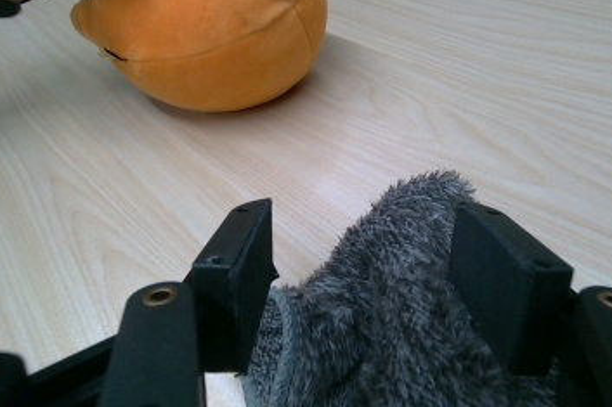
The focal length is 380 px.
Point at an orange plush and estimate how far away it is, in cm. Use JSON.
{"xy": [214, 49], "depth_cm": 20.1}
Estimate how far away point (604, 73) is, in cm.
22.4
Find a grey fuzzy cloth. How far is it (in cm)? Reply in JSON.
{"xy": [337, 348], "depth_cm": 12.2}
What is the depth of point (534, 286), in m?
0.068
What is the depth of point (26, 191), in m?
0.231
